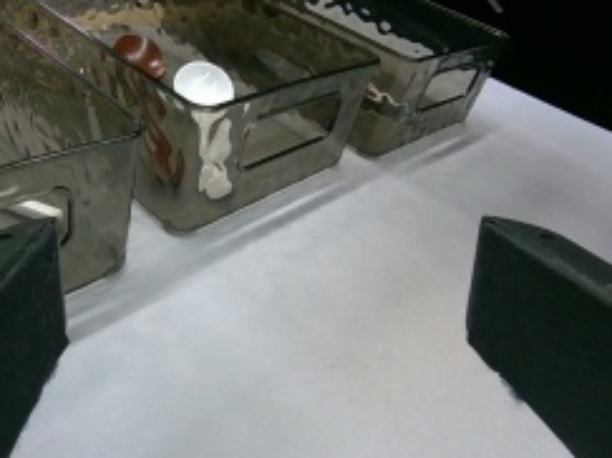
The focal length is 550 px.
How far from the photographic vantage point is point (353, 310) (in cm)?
27.5

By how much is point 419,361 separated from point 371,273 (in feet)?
0.185

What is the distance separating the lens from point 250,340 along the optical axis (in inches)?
9.48

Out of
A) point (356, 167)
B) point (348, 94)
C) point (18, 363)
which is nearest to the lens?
point (18, 363)

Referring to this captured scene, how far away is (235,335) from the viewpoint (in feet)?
0.787

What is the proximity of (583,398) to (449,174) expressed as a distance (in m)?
0.344

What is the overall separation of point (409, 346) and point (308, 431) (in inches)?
2.90

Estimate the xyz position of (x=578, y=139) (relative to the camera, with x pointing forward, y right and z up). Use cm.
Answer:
(52.6, 24.0, 8.1)

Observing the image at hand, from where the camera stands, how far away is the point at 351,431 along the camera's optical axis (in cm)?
22.1

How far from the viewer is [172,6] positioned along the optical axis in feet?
1.496

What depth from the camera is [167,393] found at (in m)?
0.208

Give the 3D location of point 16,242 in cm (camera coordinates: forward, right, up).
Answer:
(8.0, -4.5, -0.2)

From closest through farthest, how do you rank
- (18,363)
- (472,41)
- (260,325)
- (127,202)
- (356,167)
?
(18,363)
(127,202)
(260,325)
(356,167)
(472,41)

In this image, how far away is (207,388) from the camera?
21.6cm

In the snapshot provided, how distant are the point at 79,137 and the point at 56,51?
0.262ft

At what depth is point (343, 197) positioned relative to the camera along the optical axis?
35.2 centimetres

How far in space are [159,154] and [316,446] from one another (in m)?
0.148

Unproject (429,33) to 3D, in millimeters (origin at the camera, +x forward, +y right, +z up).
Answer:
(495, 107, 172)

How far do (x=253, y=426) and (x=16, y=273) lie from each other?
0.506 ft

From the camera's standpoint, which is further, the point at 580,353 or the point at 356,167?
the point at 356,167

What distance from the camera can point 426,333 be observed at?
0.278 metres

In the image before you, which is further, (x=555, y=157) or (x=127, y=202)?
(x=555, y=157)

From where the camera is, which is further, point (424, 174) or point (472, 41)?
point (472, 41)
